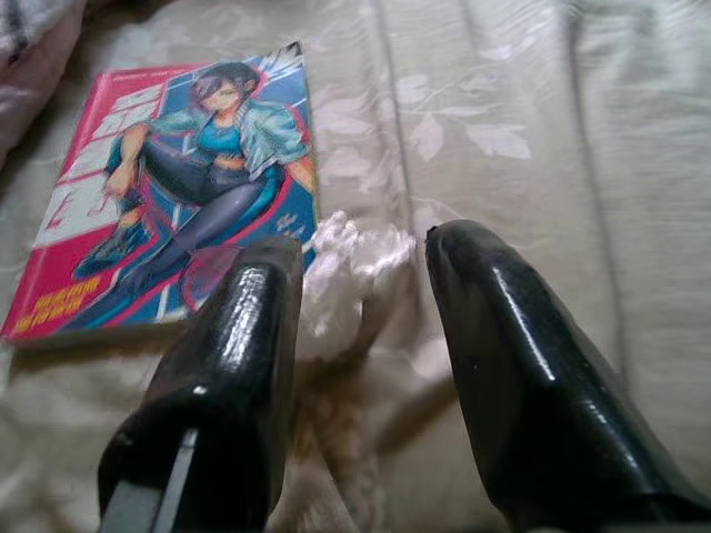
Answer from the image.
<question>Check which of the small white crumpled wad near [349, 273] and the point at [51, 222] is farther from the camera.
1: the point at [51, 222] 2: the small white crumpled wad near [349, 273]</question>
<answer>1</answer>
<question>How far away does the point at [443, 451] sit from the point where this was shot?
1: 27.4 cm 2: 41.9 cm 3: 11.7 cm 4: 17.9 cm</question>
<answer>4</answer>
<question>Tell me the distance between the camera and the point at [509, 28].
1: 34.6 cm 2: 16.0 cm</question>
<answer>1</answer>
<question>Hey, which is nearer the camera, the point at [316, 238] or the point at [578, 113]?
1: the point at [316, 238] 2: the point at [578, 113]</question>
<answer>1</answer>
<question>Check if the point at [474, 258] is closer to camera than the point at [206, 181].
1: No 2: Yes</question>
<answer>2</answer>
<question>Between the small white crumpled wad near [349, 273] and the point at [509, 28], what's the distance?
1: 50.2 cm 2: 27.8 cm 3: 8.5 cm 4: 15.4 cm</question>
<answer>2</answer>
